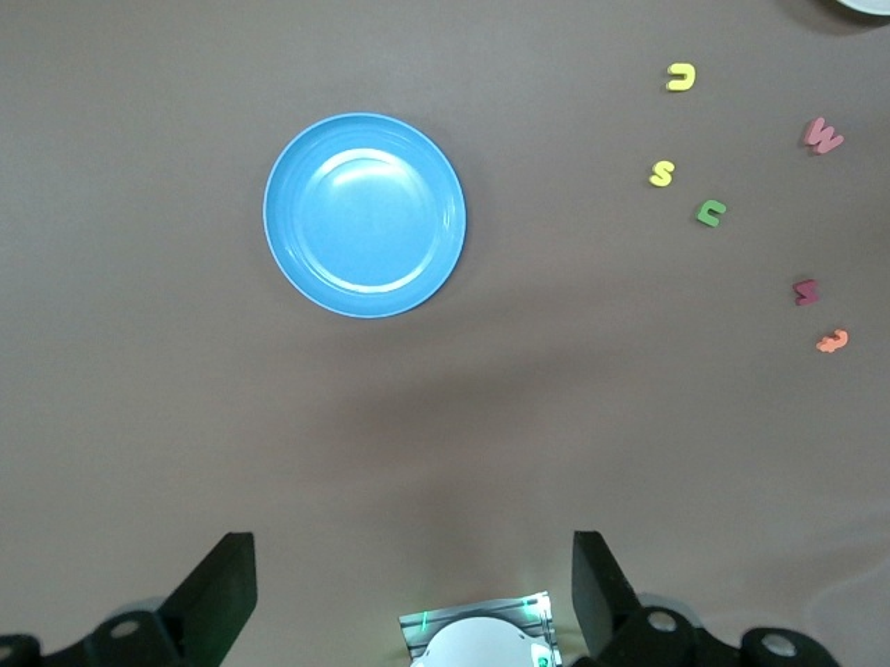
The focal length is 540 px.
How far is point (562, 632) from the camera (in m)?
0.701
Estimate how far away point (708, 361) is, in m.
0.597
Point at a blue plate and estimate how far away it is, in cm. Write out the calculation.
Location: (363, 207)
Endpoints: (365, 114), (365, 317)
Apparent size = 317 - 114 = 203 px
Real size ≈ 19.6 cm
Distance = focal length · real size / apparent size = 540 · 19.6 / 203 = 52.1 cm
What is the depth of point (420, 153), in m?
0.519
